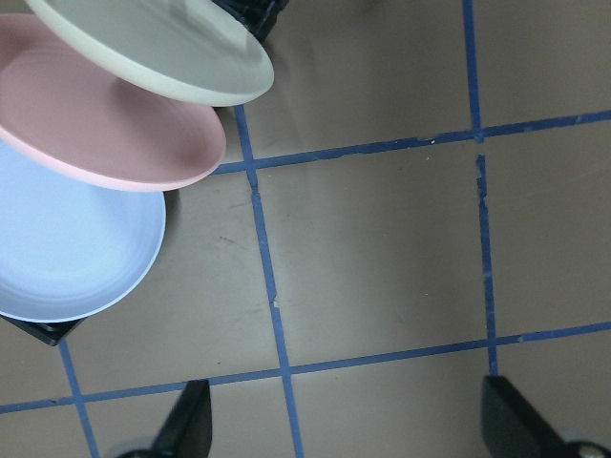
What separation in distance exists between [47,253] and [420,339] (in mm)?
413

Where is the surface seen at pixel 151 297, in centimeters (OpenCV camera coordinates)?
(-18.2, 7.8, 50.2)

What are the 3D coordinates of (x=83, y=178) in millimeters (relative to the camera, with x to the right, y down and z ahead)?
(-153, -33, 296)

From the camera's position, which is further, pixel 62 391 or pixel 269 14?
pixel 62 391

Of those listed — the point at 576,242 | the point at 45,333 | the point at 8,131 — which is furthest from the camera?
the point at 576,242

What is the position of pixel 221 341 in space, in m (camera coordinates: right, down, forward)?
(-0.106, 0.131, 0.515)

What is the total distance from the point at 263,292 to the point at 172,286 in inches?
3.98

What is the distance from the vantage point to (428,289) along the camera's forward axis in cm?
50.8

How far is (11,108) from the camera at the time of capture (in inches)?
11.84

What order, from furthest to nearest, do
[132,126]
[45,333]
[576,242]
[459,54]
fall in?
[576,242] > [459,54] > [45,333] > [132,126]

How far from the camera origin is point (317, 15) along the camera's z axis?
435 mm

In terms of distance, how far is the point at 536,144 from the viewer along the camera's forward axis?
18.60 inches

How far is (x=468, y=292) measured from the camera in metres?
0.511

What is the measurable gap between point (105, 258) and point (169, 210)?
3.13 inches

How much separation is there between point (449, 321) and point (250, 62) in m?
0.354

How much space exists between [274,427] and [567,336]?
367 millimetres

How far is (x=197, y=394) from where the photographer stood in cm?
13.3

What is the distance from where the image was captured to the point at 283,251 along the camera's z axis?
0.493 metres

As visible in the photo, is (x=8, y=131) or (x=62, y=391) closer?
(x=8, y=131)

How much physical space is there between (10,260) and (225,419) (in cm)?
29.5

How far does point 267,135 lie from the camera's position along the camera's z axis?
0.463 metres

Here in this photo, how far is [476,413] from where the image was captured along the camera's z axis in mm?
547

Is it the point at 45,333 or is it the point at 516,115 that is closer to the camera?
the point at 45,333
